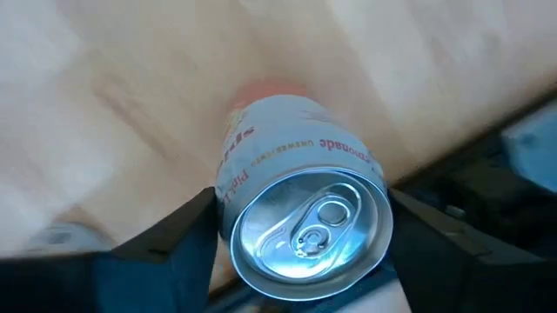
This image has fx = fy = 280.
Fingertips to the silver-topped can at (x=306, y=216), what's the distance, in cm? Answer: About 1.5 centimetres.
